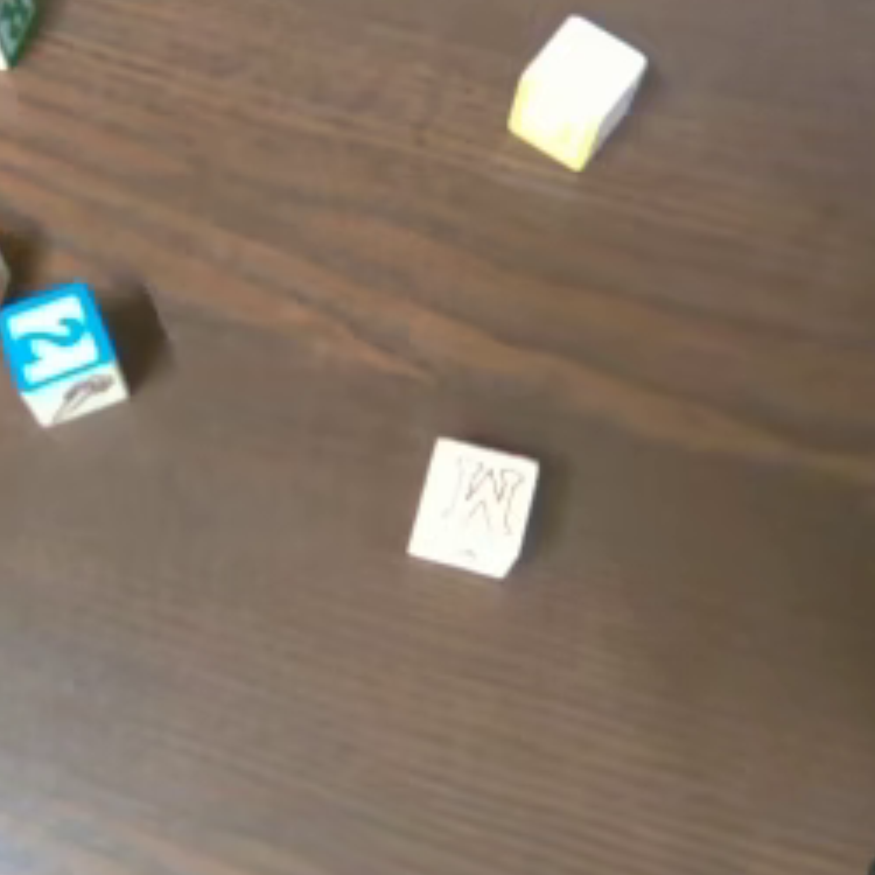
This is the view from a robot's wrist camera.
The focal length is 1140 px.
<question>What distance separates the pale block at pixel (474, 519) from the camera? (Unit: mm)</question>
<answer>It's about 324 mm away.</answer>
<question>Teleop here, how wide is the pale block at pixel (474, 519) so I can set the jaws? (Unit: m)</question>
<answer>I'd put it at 0.030 m.</answer>
